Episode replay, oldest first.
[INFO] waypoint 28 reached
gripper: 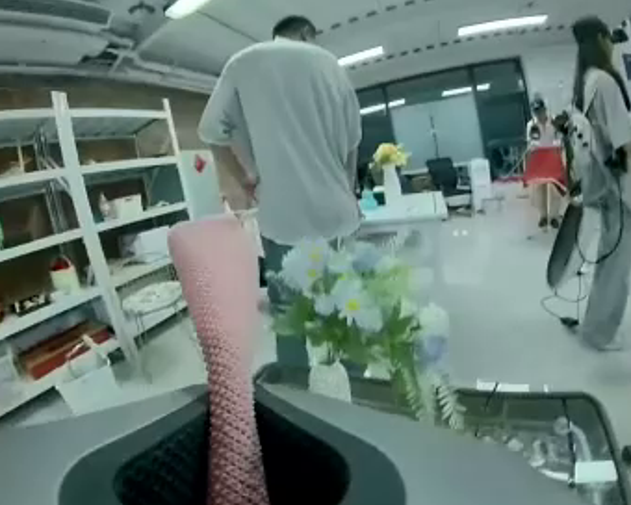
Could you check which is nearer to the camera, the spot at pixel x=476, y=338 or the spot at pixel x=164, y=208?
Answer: The spot at pixel x=476, y=338.
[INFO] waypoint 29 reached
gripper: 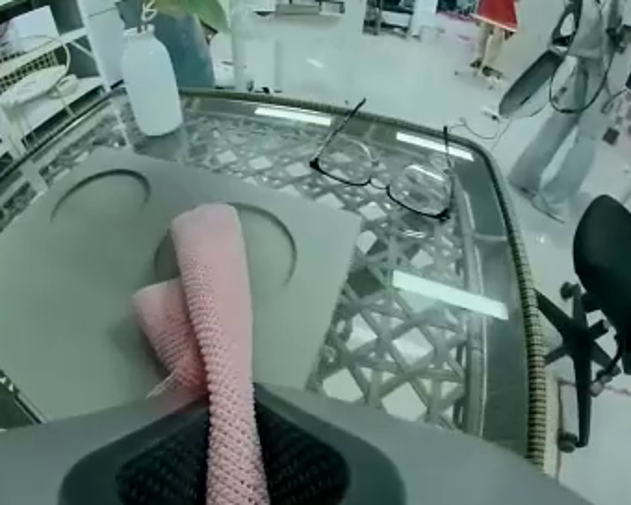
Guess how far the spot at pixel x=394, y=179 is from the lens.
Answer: Roughly 0.31 metres.
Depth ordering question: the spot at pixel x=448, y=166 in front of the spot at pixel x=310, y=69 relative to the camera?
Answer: Yes.
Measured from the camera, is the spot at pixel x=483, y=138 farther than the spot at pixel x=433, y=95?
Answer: No.
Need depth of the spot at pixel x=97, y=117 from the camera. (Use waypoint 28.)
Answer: Roughly 1.53 metres.
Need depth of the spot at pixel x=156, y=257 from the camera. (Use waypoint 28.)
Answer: Roughly 2.02 metres.
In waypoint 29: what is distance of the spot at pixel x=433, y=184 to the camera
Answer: Roughly 0.31 metres.
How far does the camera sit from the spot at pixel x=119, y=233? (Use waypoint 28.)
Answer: Roughly 2.13 metres.
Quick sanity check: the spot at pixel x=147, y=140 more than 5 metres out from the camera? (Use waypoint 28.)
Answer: No.
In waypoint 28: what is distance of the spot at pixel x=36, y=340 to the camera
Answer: Roughly 1.43 metres.
